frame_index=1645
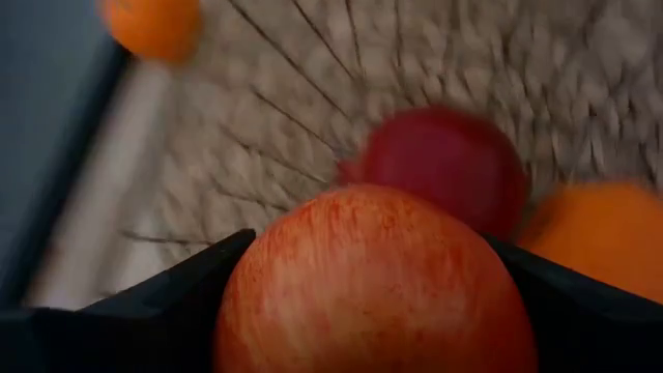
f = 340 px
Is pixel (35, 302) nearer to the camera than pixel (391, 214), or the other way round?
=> Pixel (391, 214).
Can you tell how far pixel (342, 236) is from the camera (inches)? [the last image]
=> 2.9 in.
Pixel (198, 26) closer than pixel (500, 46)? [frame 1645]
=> Nope.
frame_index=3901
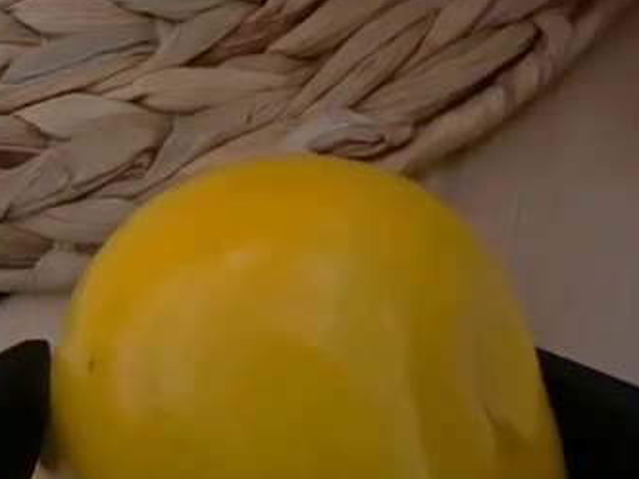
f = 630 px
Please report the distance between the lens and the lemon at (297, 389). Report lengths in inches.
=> 3.1 in.
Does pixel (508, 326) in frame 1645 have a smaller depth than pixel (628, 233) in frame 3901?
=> Yep.
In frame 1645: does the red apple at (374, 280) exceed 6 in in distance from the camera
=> Nope.
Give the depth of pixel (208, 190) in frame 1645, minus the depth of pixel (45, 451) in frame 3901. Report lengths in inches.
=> 6.9 in.
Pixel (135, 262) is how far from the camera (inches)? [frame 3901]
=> 3.3 in.
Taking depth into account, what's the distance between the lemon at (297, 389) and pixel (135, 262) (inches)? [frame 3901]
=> 1.1 in.
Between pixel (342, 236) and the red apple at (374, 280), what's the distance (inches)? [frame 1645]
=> 0.5 in.
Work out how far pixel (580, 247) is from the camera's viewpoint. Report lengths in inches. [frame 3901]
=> 5.4 in.
